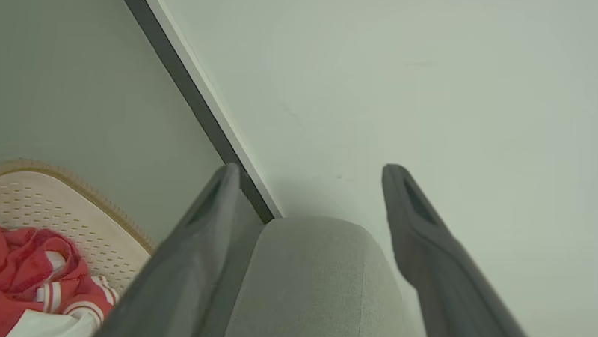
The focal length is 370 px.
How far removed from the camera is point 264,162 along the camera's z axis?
81.5 centimetres

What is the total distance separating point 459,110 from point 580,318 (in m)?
0.742

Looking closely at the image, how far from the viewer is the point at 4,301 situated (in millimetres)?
372

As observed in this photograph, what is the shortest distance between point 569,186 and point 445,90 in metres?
0.341

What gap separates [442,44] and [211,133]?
0.485 metres

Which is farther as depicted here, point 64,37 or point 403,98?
point 403,98

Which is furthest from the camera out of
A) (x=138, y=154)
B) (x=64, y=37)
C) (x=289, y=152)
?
(x=289, y=152)

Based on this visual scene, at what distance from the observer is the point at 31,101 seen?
49.1 cm

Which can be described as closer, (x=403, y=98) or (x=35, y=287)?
(x=35, y=287)

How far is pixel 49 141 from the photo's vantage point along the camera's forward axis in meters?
0.507

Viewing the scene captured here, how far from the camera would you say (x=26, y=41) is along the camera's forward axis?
1.626 feet

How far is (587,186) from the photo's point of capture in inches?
27.85

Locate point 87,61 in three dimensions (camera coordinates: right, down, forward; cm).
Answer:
(-34.0, -17.3, 58.3)

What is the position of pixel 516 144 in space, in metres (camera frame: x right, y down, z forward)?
(0.419, -0.045, 0.686)

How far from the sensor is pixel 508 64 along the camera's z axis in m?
0.603

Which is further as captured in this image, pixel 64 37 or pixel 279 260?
pixel 279 260

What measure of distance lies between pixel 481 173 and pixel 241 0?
57.1cm

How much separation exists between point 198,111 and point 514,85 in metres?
0.602

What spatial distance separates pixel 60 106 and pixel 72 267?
0.240 m

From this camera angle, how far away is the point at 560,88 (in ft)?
1.994

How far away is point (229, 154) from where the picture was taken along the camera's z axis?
0.811m

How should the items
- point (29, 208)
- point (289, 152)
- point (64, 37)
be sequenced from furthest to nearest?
point (289, 152) → point (64, 37) → point (29, 208)

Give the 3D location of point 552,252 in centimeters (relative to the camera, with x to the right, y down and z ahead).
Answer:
(59.1, 19.4, 82.4)
